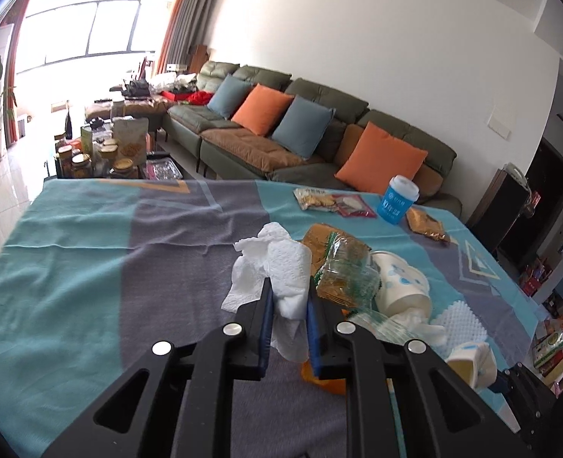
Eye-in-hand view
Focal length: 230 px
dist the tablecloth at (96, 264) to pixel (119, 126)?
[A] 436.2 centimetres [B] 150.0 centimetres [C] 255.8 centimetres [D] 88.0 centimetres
D

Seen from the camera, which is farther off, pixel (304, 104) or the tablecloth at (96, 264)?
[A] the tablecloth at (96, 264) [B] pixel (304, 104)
B

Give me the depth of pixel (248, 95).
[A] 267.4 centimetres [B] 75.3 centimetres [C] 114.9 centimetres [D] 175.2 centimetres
D

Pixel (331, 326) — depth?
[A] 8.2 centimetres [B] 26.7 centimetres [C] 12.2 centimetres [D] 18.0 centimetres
A

